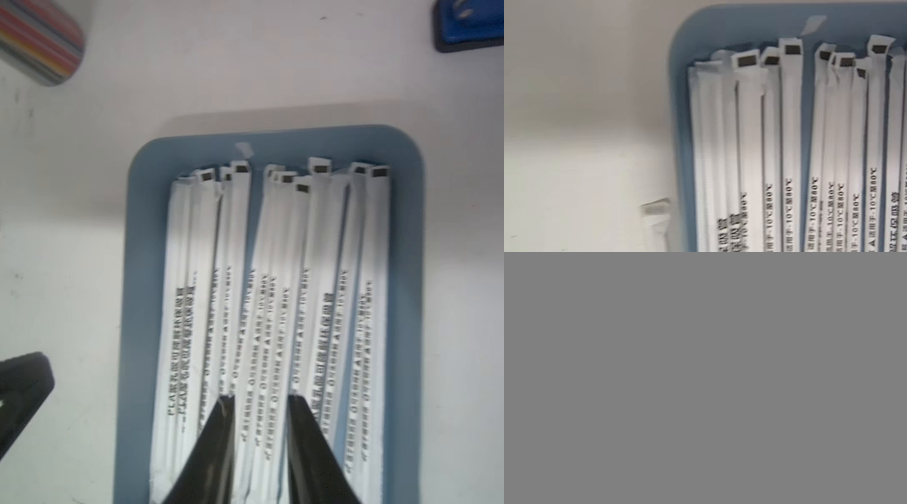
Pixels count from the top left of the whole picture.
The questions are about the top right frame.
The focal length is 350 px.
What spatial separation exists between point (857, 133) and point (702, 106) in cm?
9.4

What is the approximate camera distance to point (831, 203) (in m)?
0.200

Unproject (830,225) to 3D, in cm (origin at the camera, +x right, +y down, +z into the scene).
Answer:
(7.5, 5.6, 20.0)

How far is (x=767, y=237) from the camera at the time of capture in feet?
0.647

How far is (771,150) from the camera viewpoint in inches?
7.85

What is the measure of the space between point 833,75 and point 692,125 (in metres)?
0.087

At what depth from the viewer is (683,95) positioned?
0.200m

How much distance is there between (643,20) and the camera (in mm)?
201

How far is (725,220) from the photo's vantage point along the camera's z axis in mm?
194

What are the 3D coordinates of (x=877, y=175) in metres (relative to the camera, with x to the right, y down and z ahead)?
(0.106, 0.029, 0.209)

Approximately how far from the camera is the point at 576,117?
0.630ft

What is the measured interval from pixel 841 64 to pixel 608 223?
159 mm

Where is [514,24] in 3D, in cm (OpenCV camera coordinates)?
(-9.6, -4.7, 19.1)

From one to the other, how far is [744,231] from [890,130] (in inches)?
4.23

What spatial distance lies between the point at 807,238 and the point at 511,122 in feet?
0.568

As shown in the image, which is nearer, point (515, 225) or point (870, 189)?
point (515, 225)

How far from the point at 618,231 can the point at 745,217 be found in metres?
0.072

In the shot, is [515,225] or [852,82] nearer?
[515,225]

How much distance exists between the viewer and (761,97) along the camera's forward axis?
0.658ft

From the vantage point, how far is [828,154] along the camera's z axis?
0.203 m
